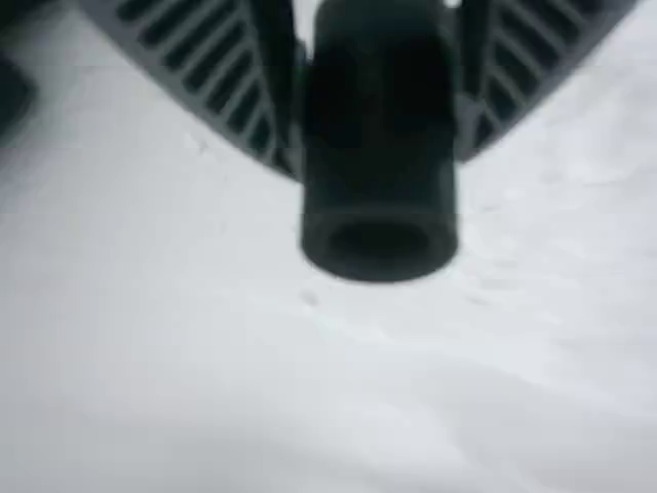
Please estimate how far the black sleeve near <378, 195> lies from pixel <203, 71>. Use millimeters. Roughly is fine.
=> 31
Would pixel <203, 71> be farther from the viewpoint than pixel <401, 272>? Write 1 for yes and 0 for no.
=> 0
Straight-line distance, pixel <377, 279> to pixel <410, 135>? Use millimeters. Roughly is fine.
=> 28
